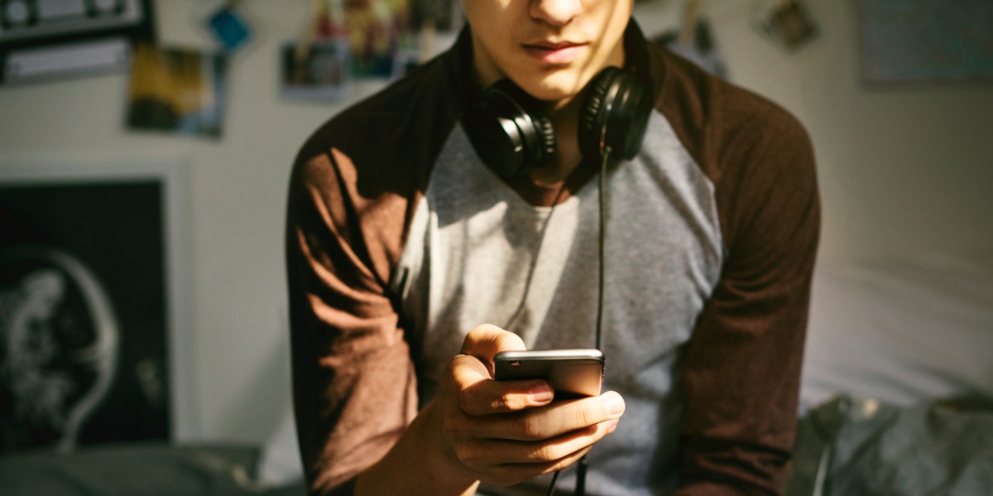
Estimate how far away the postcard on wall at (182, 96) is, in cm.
149.8
